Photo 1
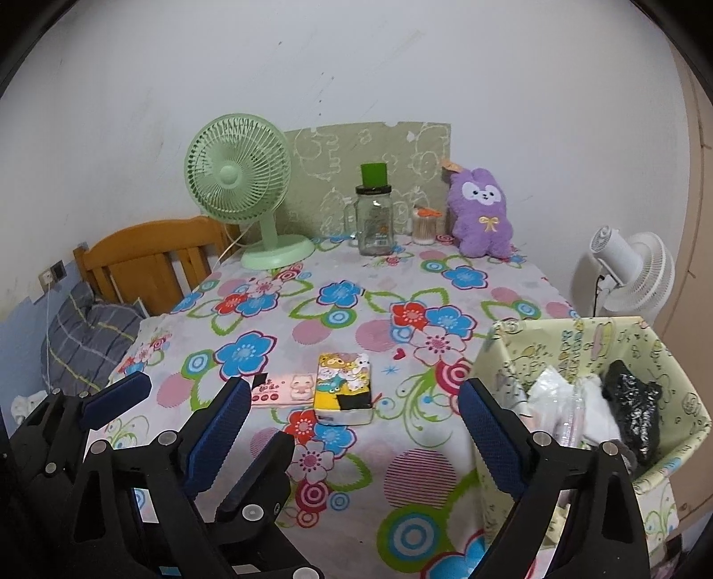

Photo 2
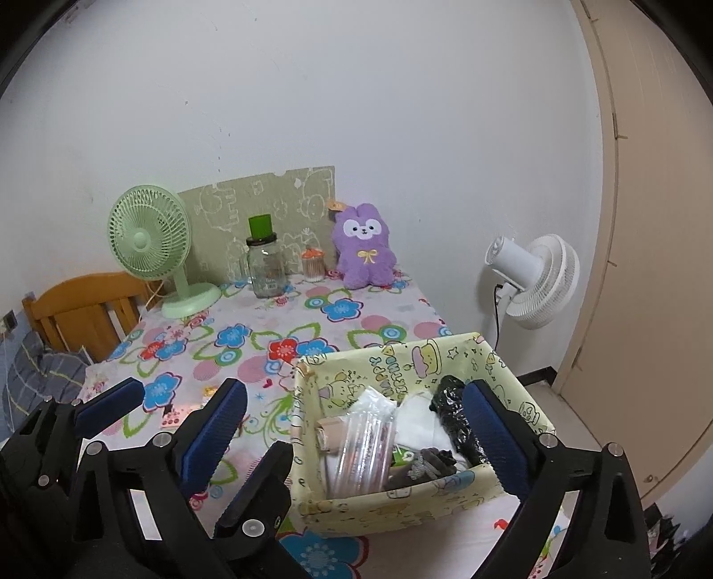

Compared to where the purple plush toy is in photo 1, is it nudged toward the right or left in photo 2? left
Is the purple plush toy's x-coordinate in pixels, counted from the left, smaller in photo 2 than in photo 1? yes
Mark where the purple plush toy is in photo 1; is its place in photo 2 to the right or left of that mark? left
